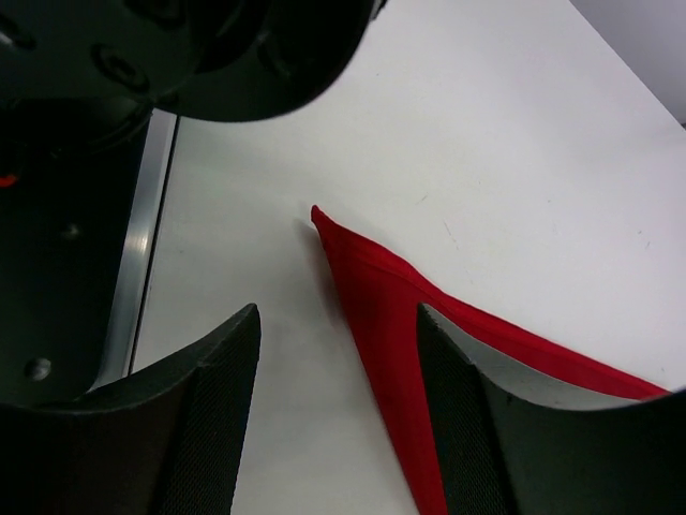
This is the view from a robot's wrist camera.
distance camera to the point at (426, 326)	13.3 cm.
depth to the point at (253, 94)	6.3 cm.
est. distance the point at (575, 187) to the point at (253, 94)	35.2 cm.
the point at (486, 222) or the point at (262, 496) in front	The point at (262, 496).
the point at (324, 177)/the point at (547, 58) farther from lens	The point at (547, 58).
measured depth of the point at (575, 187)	34.5 cm.
